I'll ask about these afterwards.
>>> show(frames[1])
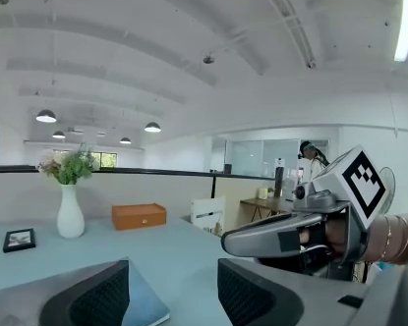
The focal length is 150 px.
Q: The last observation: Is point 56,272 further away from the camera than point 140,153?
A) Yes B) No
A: B)
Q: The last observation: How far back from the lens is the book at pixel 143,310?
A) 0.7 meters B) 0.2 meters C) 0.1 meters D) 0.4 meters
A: B)
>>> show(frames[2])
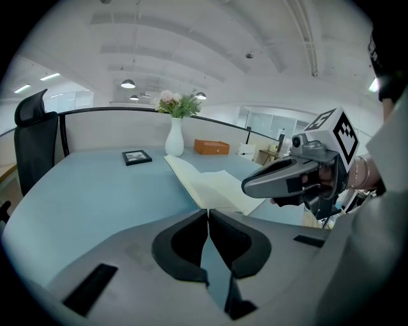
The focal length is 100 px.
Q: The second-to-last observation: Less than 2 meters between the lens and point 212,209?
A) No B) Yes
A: B)
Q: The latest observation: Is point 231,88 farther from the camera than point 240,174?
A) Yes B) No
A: A)
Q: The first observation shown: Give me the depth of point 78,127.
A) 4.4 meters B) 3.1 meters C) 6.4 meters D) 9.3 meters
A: A)
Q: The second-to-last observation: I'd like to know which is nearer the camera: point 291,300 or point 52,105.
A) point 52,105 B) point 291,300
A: B)
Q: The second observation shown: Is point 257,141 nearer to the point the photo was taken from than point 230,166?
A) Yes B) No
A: B)
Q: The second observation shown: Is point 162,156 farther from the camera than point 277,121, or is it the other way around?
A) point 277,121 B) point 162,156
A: A)
